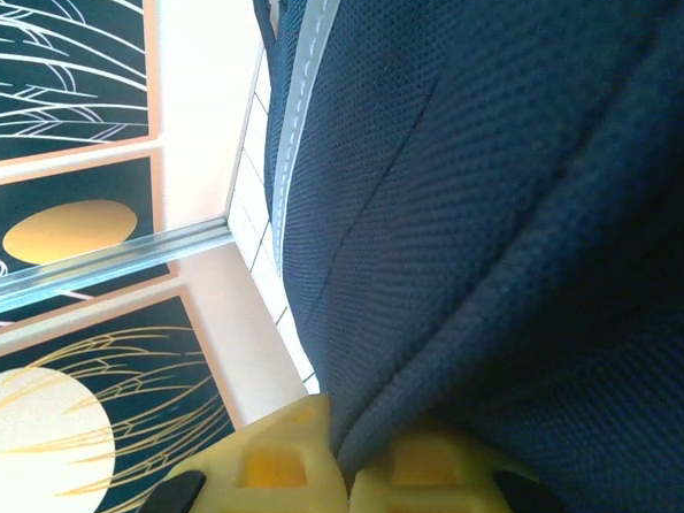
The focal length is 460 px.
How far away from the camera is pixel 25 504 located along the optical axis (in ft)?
1.965

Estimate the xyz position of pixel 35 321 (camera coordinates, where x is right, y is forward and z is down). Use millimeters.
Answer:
(-479, 696, 101)

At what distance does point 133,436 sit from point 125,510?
9.7 centimetres

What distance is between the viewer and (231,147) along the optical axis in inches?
26.16

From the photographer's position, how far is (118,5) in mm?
405

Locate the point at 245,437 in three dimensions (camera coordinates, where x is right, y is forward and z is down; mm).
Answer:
(-16, 73, 29)

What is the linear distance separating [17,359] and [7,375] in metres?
0.025

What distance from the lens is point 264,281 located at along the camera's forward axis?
71.1cm

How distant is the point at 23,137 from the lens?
479 millimetres

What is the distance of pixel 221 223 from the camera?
33.09 inches

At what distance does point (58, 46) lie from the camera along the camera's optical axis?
41.2 centimetres

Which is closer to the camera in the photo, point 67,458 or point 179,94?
point 179,94

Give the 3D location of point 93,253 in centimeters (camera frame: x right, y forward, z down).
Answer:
(-40.8, 73.6, -0.5)

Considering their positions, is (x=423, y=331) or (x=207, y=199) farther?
(x=207, y=199)

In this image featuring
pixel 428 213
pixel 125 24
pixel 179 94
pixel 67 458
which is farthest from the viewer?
pixel 67 458

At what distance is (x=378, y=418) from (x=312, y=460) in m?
0.012

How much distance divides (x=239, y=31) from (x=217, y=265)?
450mm

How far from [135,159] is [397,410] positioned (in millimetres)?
615

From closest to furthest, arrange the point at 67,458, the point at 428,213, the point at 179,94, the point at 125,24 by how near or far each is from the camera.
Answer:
1. the point at 428,213
2. the point at 125,24
3. the point at 179,94
4. the point at 67,458

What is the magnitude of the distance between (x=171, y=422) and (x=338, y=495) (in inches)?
28.50

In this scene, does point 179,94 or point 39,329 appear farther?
point 39,329

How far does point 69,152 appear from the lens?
529mm

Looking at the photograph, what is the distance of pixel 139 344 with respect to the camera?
73.2 centimetres
